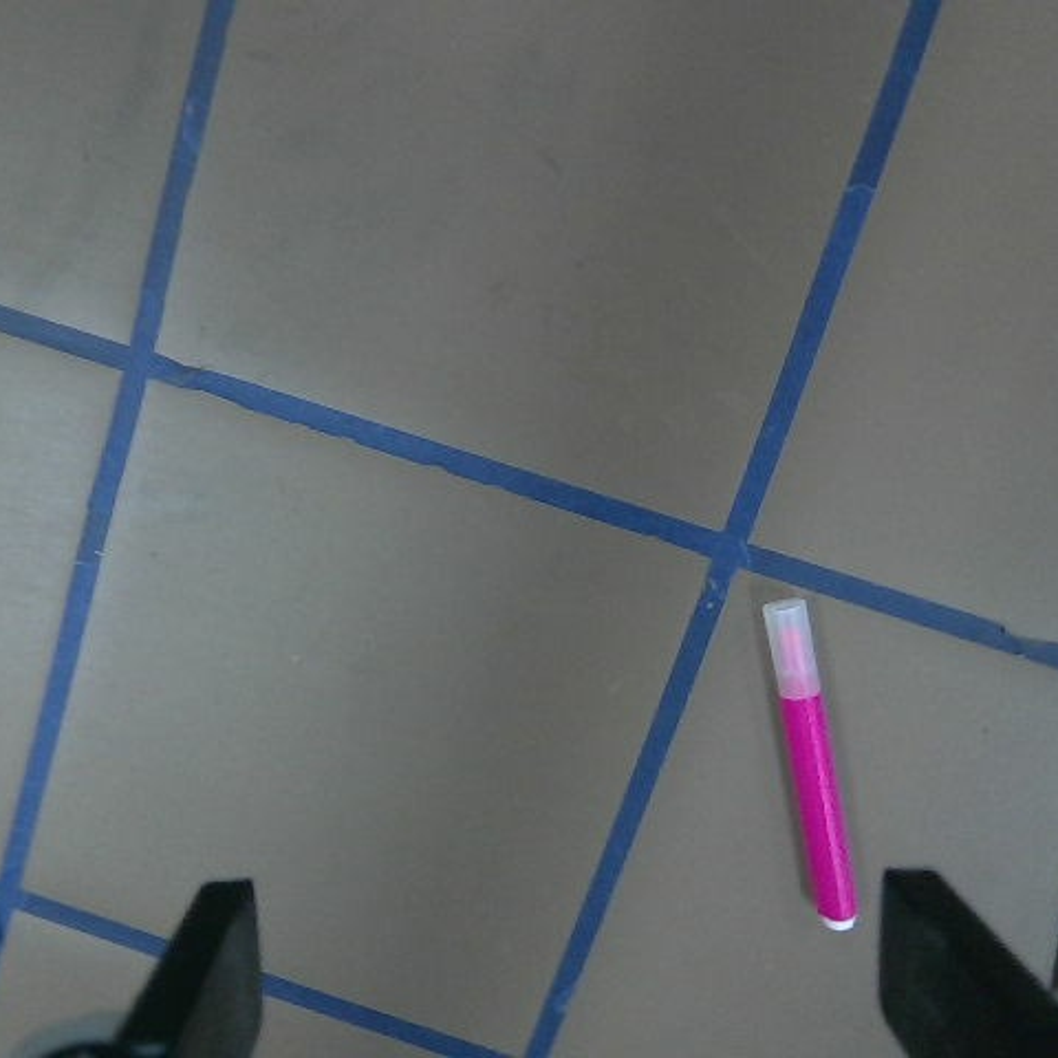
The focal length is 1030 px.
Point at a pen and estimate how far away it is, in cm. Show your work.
Location: (787, 627)
Endpoints: (783, 600), (842, 930)
Size in pixels = √((842 − 783)² + (930 − 600)²) = 335 px
Real size ≈ 13.7 cm
Distance = focal length × real size ÷ size in pixels = 1030 × 13.7 ÷ 335 = 42.1 cm
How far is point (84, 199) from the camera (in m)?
0.386
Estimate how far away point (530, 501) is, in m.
0.391
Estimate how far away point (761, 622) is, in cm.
39.2
